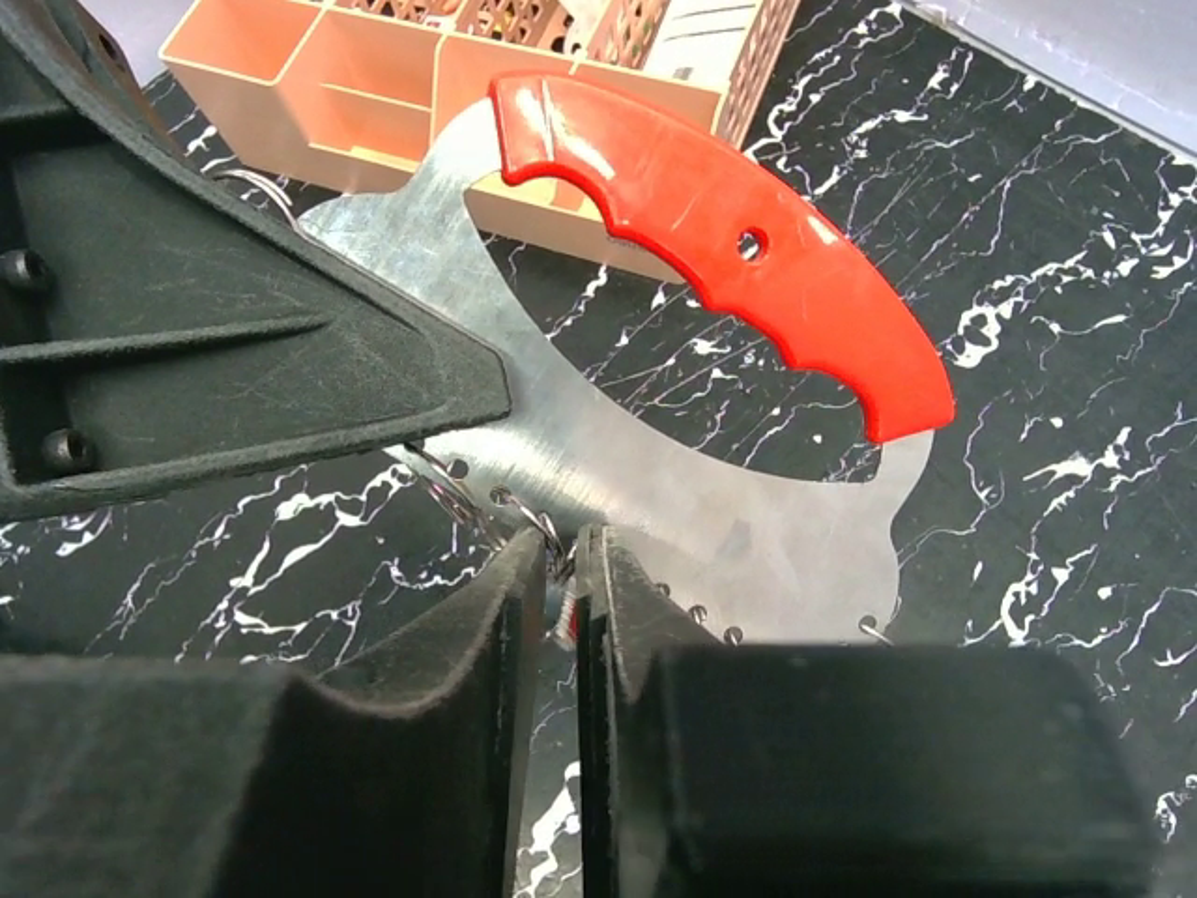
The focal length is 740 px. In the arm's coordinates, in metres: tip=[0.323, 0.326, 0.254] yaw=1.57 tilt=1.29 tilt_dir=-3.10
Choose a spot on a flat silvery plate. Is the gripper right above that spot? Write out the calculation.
Flat silvery plate: at (618, 440)
Going straight down, the gripper lands at: (559, 538)
Offset right in the picture ≈ 0.013 m
Offset up in the picture ≈ 0.017 m
Picture right, in the arm's axes = (cos(yaw), sin(yaw)) = (cos(1.57), sin(1.57)) = (0.001, 1.000)
Picture up, in the arm's axes = (-sin(yaw), cos(yaw)) = (-1.000, 0.001)
Move = offset right * picture right + offset up * picture up = 0.013 * (0.001, 1.000) + 0.017 * (-1.000, 0.001) = (-0.017, 0.013) m
Goal = tip + move = (0.323, 0.326) + (-0.017, 0.013) = (0.306, 0.339) m
Length of the move = sqrt((-0.017)^2 + 0.013^2) = 0.021 m
Lined up (within 0.02 m)? 0.021 >= 0.02, so no
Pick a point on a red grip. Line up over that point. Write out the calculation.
Red grip: at (730, 208)
Going straight down, the gripper lands at: (559, 538)
Offset right in the picture ≈ 0.037 m
Offset up in the picture ≈ 0.057 m
Picture right, in the arm's axes = (cos(yaw), sin(yaw)) = (cos(1.57), sin(1.57)) = (0.001, 1.000)
Picture up, in the arm's axes = (-sin(yaw), cos(yaw)) = (-1.000, 0.001)
Move = offset right * picture right + offset up * picture up = 0.037 * (0.001, 1.000) + 0.057 * (-1.000, 0.001) = (-0.057, 0.037) m
Goal = tip + move = (0.323, 0.326) + (-0.057, 0.037) = (0.266, 0.363) m
Length of the move = sqrt((-0.057)^2 + 0.037^2) = 0.068 m
Lined up before the move (within 0.02 m)? 0.068 >= 0.02, so no
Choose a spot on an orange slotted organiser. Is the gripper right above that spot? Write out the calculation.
Orange slotted organiser: at (376, 57)
Going straight down, the gripper lands at: (559, 538)
Offset right in the picture ≈ -0.137 m
Offset up in the picture ≈ 0.346 m
Picture right, in the arm's axes = (cos(yaw), sin(yaw)) = (cos(1.57), sin(1.57)) = (0.001, 1.000)
Picture up, in the arm's axes = (-sin(yaw), cos(yaw)) = (-1.000, 0.001)
Move = offset right * picture right + offset up * picture up = -0.137 * (0.001, 1.000) + 0.346 * (-1.000, 0.001) = (-0.346, -0.137) m
Goal = tip + move = (0.323, 0.326) + (-0.346, -0.137) = (-0.023, 0.189) m
Length of the move = sqrt((-0.346)^2 + (-0.137)^2) = 0.372 m
Lined up (within 0.02 m)? 0.372 >= 0.02, so no
